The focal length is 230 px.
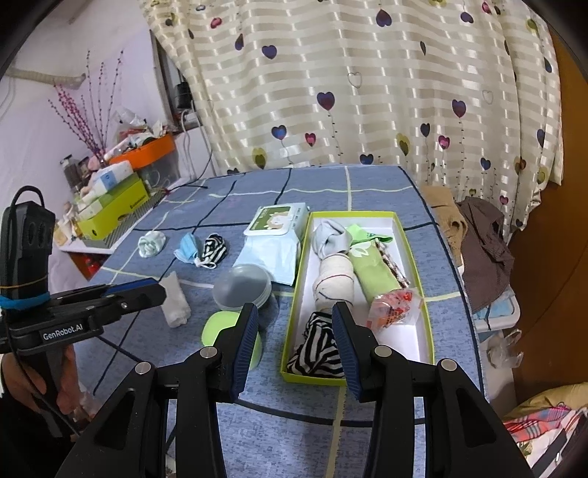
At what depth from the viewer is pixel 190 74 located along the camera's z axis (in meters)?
0.503

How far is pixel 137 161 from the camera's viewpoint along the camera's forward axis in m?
0.644

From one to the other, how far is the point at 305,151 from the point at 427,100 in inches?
17.22

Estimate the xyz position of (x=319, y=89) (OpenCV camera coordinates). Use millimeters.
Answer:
(81, -505, 577)

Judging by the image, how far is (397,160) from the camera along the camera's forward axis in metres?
0.674

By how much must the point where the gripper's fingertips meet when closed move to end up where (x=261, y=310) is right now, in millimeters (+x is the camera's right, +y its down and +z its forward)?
(-37, 32, 119)

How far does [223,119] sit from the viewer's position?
0.647m

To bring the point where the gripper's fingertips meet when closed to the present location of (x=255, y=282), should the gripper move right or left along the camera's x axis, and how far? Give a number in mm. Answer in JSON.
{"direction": "left", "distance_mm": 46}

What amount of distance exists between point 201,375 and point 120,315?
12.0 cm

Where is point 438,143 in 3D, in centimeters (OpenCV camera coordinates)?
(49.2, -36.0, 58.4)

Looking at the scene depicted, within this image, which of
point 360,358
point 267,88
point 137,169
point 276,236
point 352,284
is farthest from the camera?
point 137,169

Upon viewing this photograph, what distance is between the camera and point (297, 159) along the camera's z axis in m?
0.689

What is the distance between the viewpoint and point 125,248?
1.608ft

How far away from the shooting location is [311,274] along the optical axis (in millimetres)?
324

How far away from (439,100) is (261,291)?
767 mm

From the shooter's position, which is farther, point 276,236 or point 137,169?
point 137,169

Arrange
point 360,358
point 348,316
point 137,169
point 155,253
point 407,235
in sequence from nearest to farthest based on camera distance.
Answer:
point 360,358
point 348,316
point 407,235
point 155,253
point 137,169

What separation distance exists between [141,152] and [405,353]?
36.69 inches

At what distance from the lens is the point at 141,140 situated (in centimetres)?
63.7

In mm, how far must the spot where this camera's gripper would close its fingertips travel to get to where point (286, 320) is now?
159

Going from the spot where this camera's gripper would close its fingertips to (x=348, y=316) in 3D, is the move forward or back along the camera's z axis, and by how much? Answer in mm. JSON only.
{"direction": "back", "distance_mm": 26}

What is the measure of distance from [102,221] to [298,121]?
0.717 metres

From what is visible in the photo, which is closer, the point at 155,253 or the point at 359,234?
the point at 359,234

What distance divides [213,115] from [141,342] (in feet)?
2.259

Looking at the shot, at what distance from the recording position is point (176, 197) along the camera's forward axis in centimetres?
67.4

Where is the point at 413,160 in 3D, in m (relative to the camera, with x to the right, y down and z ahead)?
(0.395, -0.294, 0.626)

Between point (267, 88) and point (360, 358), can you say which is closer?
point (360, 358)
